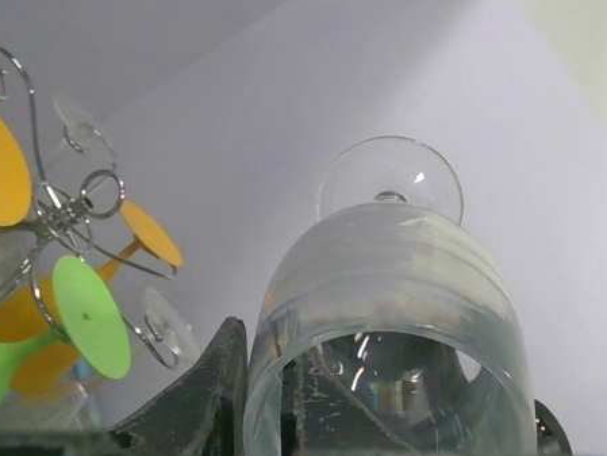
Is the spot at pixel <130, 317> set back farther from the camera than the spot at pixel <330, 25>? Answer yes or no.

no

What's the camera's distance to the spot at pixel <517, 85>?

approximately 88 centimeters

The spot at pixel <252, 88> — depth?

approximately 97 centimeters

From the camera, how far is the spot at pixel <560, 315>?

approximately 80 centimeters

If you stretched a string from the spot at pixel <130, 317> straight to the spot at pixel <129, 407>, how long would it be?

approximately 57 centimeters

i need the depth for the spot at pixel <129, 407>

approximately 90 centimeters

